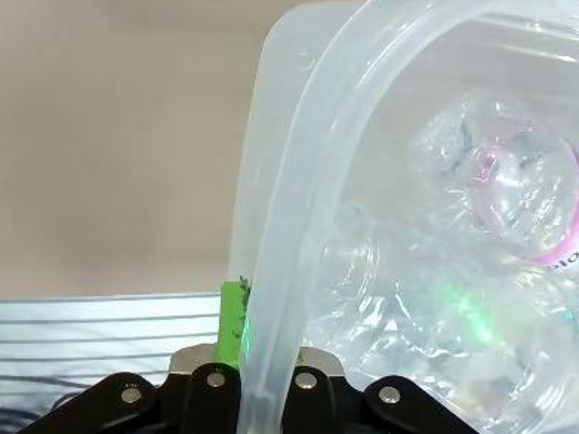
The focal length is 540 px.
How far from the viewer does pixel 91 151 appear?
0.34m

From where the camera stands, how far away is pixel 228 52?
34.2cm

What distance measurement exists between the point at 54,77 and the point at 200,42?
0.320ft

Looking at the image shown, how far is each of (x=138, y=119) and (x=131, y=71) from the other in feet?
0.11

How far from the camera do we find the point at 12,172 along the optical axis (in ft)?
1.07

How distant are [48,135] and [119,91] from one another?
0.183 ft

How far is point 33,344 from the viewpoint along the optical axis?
0.56 m

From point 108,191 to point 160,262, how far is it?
0.242ft

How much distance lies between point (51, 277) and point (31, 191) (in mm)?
74

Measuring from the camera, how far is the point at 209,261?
1.372ft

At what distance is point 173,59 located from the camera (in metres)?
0.33

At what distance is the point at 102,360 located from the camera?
0.61 m

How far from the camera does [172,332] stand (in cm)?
62.5

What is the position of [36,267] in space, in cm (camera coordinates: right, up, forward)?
(-18.7, -3.9, 36.7)

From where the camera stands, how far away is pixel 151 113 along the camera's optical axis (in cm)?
34.3

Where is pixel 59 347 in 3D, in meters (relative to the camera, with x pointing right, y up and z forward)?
(-0.263, -0.155, 0.573)

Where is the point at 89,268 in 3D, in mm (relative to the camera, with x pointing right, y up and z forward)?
(-149, -40, 384)
